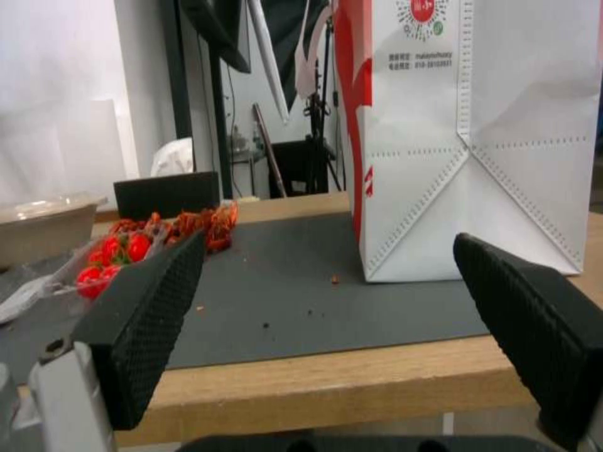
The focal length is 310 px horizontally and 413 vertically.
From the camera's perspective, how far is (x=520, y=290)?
8.6 cm

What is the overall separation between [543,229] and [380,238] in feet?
0.48

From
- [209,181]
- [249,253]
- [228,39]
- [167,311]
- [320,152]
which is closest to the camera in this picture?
[167,311]

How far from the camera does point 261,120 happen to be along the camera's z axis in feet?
9.00

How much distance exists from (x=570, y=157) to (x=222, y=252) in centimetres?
40.8

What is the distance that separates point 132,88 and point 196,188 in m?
0.29

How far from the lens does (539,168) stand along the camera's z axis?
0.886ft

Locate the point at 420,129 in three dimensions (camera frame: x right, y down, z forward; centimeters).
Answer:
(10.9, -6.7, 28.0)

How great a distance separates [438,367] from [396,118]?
0.17 metres

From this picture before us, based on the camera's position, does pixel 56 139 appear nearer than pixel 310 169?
Yes

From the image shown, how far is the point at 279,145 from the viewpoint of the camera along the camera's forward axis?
2887mm

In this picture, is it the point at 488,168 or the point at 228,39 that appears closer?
the point at 488,168

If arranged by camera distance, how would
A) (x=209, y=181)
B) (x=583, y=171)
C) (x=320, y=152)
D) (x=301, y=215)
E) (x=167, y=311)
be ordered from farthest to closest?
(x=320, y=152), (x=209, y=181), (x=301, y=215), (x=583, y=171), (x=167, y=311)

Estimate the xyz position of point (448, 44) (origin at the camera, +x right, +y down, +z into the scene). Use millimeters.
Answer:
(129, -121, 268)

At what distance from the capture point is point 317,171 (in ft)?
7.88

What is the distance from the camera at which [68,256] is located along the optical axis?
481 mm

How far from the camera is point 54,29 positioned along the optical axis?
760 mm

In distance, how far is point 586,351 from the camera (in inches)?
2.65

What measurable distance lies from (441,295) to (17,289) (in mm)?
511

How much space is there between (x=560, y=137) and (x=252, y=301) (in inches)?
11.87

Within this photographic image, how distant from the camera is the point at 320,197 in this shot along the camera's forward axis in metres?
0.79

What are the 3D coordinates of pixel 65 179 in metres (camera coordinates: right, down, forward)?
(-0.650, -0.099, 0.831)

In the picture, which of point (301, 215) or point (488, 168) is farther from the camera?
point (301, 215)
